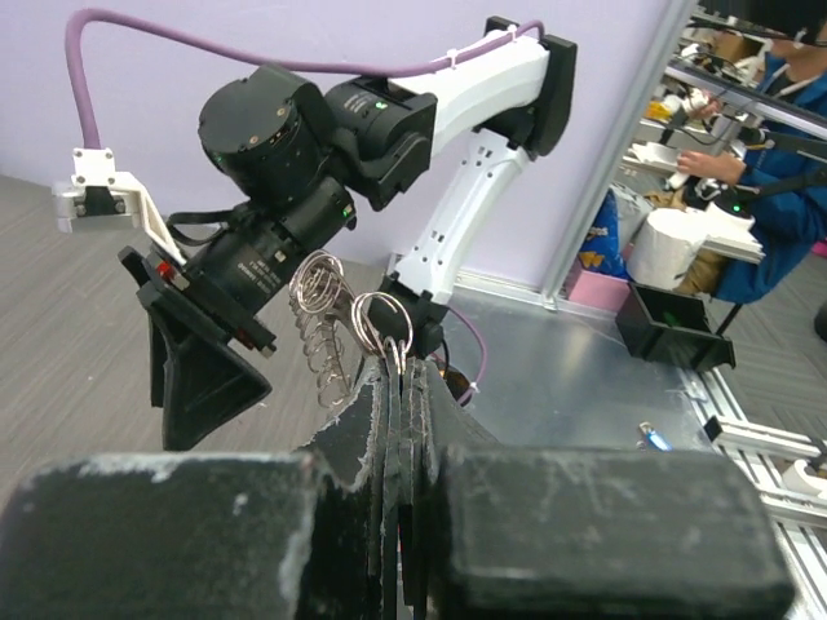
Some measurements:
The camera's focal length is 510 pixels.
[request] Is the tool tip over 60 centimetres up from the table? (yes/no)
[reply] No.
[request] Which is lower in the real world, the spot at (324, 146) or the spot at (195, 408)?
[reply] The spot at (195, 408).
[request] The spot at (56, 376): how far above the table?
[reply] 0.0 centimetres.
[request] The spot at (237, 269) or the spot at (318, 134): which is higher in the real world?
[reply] The spot at (318, 134).
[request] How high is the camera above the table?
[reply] 47.7 centimetres.
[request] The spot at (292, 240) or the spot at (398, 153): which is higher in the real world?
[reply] The spot at (398, 153).
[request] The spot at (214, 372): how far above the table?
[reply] 23.2 centimetres.
